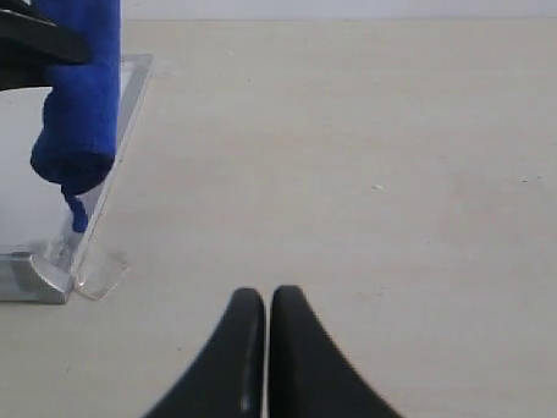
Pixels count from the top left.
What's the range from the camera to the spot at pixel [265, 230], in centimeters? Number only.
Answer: 39.3
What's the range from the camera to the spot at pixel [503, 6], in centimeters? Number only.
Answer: 64.0
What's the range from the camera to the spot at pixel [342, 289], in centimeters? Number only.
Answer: 35.3
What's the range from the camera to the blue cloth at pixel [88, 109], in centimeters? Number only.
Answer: 31.1
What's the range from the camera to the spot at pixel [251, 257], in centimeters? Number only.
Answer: 37.3
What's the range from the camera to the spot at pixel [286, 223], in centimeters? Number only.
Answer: 39.8
